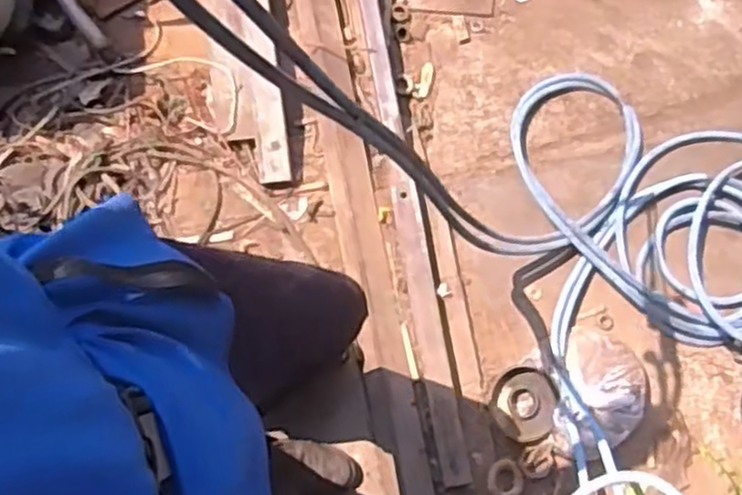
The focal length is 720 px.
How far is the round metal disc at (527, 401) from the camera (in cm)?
130.9
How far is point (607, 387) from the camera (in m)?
1.287
